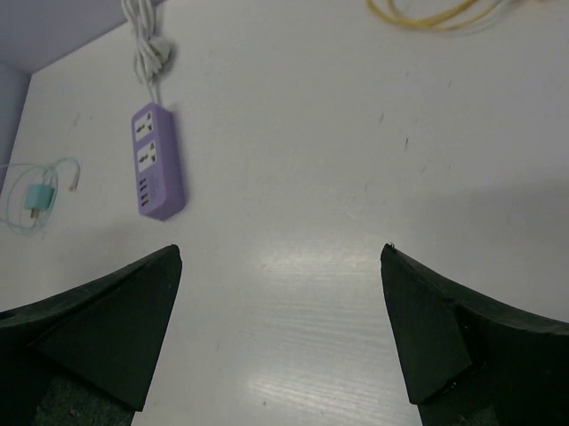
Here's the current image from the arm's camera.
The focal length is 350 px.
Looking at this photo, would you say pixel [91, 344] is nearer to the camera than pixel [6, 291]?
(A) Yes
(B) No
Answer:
A
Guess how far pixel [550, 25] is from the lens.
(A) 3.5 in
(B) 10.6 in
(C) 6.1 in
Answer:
B
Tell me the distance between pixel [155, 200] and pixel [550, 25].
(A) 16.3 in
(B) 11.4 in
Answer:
A
